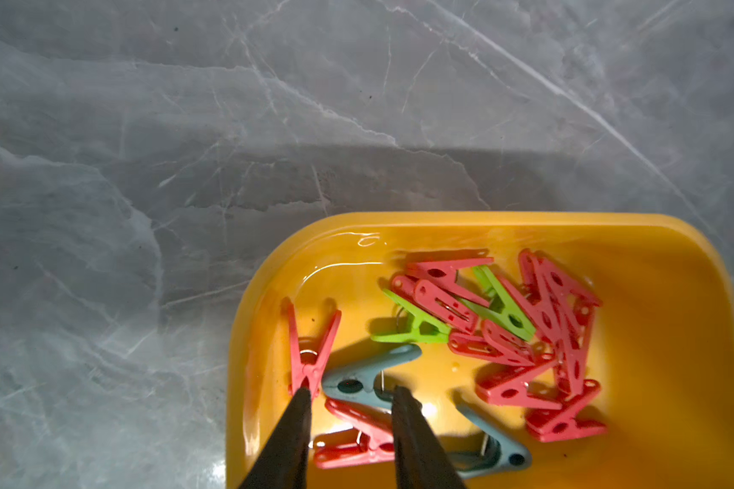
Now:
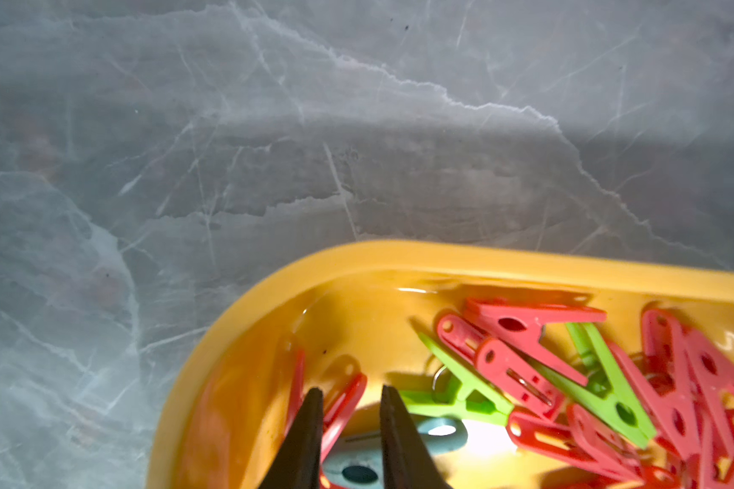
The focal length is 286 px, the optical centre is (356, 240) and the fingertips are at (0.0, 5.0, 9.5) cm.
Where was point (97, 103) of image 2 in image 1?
[147, 121]
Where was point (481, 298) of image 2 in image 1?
[416, 259]
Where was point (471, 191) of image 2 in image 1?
[409, 206]
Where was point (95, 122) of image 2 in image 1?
[144, 134]
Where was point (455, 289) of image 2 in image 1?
[400, 258]
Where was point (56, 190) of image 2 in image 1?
[106, 180]
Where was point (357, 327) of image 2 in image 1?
[341, 286]
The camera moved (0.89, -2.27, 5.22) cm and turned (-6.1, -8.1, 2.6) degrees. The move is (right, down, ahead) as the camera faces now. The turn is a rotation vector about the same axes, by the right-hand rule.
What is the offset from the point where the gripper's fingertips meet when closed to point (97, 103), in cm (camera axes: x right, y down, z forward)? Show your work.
Match in image 1: (147, 121)
Lens distortion: small
Corrected for the turn = (147, 121) rotated by (6.1, 8.1, -2.6) degrees = (190, 105)
Disparity in x = 190 - 97 = 93 px
Pixels from centre = 190 - 356 = -166 px
Depth = (focal length * move right - pixels from centre * move ahead) / disparity = (286 * 0.89 - (-166) * 5.22) / 93 = (254.54 - (-866.52)) / 93 = 1121.06 / 93 = 12.1 cm
Right of the camera: about -11.0 cm
Down from the camera: about -5.4 cm
From the fingertips = (right, down, depth) - fingertips = (-11.0, -5.4, 12.1) - (0.0, 5.0, 9.5) = (-11.0, -10.4, 2.6) cm
Would closing now pinch that exact spot? no
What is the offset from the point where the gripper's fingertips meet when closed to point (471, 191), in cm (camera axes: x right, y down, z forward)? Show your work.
Match in image 1: (409, 206)
Lens distortion: small
Corrected for the turn = (409, 206) rotated by (6.1, 8.1, -2.6) degrees = (451, 169)
Disparity in y = 169 - 191 = -22 px
Pixels from centre = 169 - 240 = -71 px
Depth = (focal length * move down - pixels from centre * move ahead) / disparity = (286 * (-2.27) - (-71) * 5.22) / (-22) = (-649.22 - (-370.62)) / (-22) = -278.6 / (-22) = 12.7 cm
Right of the camera: about 5.1 cm
Down from the camera: about -2.0 cm
From the fingertips = (right, down, depth) - fingertips = (5.1, -2.0, 12.7) - (0.0, 5.0, 9.5) = (5.1, -7.0, 3.2) cm
Would closing now pinch that exact spot? no
